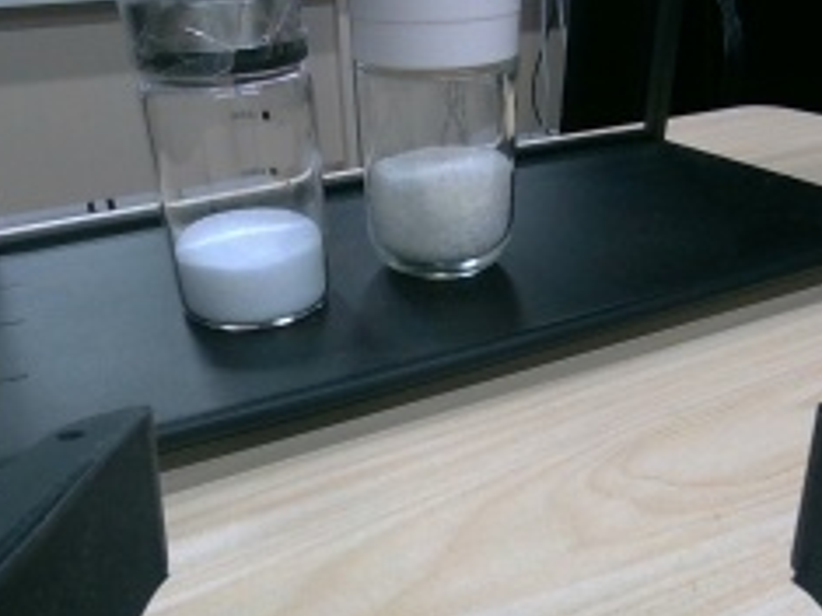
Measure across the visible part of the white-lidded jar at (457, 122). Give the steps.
Physical size: about 5.7 cm
Opposite edges: (358, 122), (512, 122)
Size in pixels = 512 - 358 = 154 px
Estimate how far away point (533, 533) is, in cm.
19.2
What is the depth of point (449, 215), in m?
0.28
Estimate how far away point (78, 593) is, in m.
0.08
